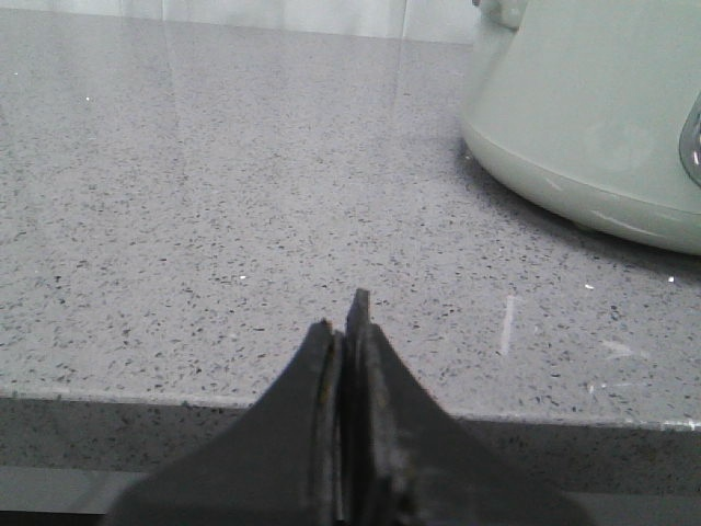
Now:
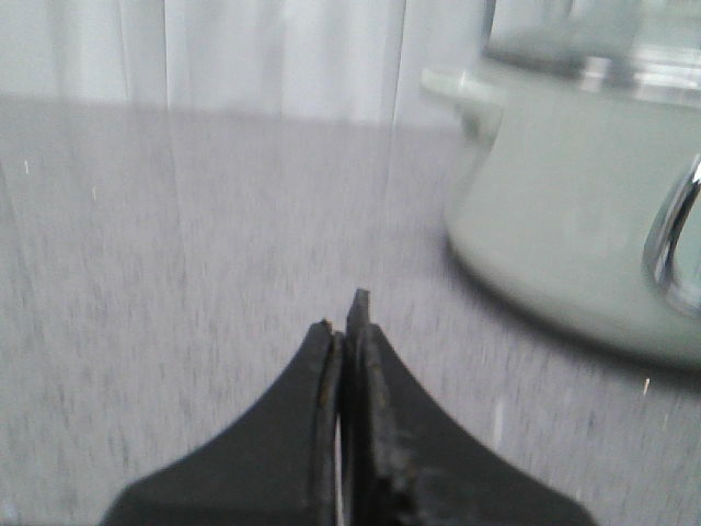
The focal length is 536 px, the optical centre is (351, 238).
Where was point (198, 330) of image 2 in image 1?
[201, 228]
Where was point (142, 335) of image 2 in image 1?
[143, 233]
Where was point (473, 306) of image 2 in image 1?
[488, 208]
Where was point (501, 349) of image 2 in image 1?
[517, 247]
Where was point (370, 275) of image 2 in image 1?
[380, 179]
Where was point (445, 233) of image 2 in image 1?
[459, 140]
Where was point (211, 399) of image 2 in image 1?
[216, 291]
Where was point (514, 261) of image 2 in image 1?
[534, 154]
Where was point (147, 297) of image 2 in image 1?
[146, 198]
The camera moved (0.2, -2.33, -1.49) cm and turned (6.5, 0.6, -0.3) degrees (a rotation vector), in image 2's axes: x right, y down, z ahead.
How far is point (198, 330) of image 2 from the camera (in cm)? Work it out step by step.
In image 1: (201, 228)
Lens distortion: small
With the camera's turn undone = (201, 228) rotated by (-6.5, -0.6, 0.3) degrees = (194, 288)
Parallax in y = 288 - 330 = -42 px
Pixels from centre = 288 - 238 = 50 px
Depth = (focal length * move down - pixels from centre * move ahead) / parallax = (536 * (-2.33) - 50 * (-1.49)) / (-42) = (-1248.88 - (-74.5)) / (-42) = -1174.38 / (-42) = 28.0 cm
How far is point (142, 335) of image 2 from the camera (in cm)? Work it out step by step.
In image 1: (143, 233)
Lens distortion: small
With the camera's turn undone = (143, 233) rotated by (-6.5, -0.6, 0.3) degrees = (135, 293)
Parallax in y = 293 - 335 = -42 px
Pixels from centre = 293 - 238 = 55 px
Depth = (focal length * move down - pixels from centre * move ahead) / parallax = (536 * (-2.33) - 55 * (-1.49)) / (-42) = (-1248.88 - (-81.95)) / (-42) = -1166.93 / (-42) = 27.8 cm
